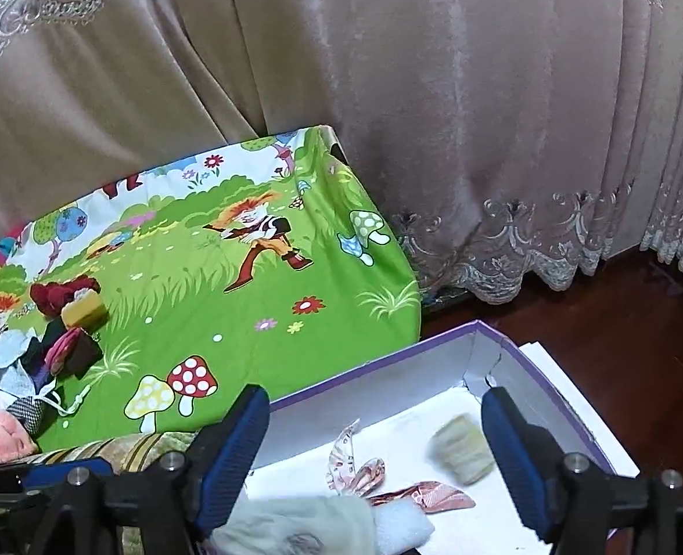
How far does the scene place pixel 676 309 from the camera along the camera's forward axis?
0.985m

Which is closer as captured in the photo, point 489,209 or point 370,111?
point 370,111

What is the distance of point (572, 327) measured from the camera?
3.378 feet

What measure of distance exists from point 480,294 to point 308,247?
28.35 inches

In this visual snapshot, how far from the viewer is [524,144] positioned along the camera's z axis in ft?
2.337

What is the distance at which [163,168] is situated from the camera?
0.723 metres

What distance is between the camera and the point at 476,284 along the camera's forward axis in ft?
3.354

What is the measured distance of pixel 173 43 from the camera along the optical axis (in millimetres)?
532

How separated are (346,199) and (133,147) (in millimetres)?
541

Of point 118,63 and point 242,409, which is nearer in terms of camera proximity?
point 242,409

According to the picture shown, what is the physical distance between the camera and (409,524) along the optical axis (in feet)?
0.780

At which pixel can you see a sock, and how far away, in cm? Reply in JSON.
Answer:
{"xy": [307, 543], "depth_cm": 21.7}

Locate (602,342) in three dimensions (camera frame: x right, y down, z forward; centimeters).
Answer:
(87.9, 21.5, 96.2)

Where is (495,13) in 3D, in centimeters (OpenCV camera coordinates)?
(28.5, -53.1, 51.6)

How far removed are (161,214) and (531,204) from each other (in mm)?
878

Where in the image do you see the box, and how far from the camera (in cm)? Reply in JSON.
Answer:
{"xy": [516, 357], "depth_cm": 30.3}

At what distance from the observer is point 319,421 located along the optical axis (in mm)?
338

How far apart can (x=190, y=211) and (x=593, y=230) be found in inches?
44.69

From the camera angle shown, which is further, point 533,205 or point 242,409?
point 533,205
